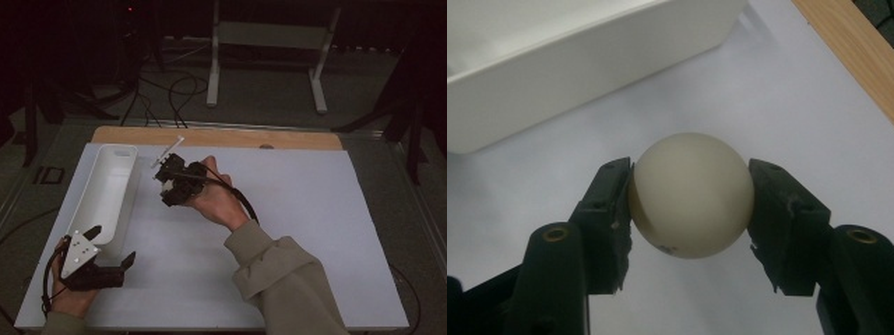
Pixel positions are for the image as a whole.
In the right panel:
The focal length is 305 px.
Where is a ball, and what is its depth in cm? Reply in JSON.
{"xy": [689, 195], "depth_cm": 8.6}
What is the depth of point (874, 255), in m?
0.062
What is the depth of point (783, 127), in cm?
28.2
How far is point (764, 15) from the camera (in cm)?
31.7
